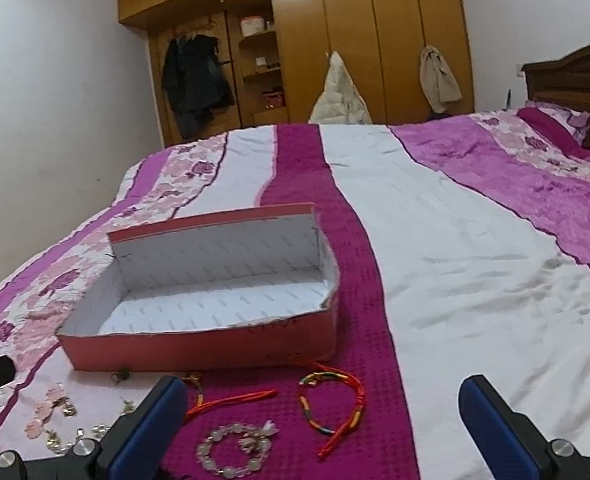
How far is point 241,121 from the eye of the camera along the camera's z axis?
10.021 feet

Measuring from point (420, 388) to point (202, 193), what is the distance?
82.7 cm

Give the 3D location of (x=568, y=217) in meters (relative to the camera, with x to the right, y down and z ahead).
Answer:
(0.470, -0.058, 0.428)

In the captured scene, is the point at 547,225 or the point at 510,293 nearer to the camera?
the point at 510,293

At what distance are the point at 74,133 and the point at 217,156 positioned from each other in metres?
1.516

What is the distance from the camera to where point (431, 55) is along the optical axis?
2212 mm

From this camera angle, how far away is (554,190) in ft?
1.924

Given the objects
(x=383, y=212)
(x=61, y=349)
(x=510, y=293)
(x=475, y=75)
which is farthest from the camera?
(x=475, y=75)

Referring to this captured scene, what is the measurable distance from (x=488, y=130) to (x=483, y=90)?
144.8cm

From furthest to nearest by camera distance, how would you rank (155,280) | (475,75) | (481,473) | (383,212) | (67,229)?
(475,75) → (67,229) → (383,212) → (155,280) → (481,473)

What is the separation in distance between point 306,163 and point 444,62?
2001mm

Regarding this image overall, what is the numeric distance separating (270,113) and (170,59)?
1266 mm

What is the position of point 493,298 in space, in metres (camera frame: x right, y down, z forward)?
(0.189, 0.051, 0.271)

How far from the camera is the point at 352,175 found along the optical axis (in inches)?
33.72

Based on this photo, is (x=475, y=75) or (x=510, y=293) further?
(x=475, y=75)

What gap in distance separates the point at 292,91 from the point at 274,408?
2625 millimetres

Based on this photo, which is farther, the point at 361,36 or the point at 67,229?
the point at 361,36

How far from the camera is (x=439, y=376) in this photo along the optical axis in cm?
20.7

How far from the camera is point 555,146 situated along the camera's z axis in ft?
3.297

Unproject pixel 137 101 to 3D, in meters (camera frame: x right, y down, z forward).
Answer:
(-1.503, -1.353, 2.702)

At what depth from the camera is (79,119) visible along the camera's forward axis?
6.319 feet

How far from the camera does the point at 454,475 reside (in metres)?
0.132

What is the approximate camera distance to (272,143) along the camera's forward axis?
1244mm
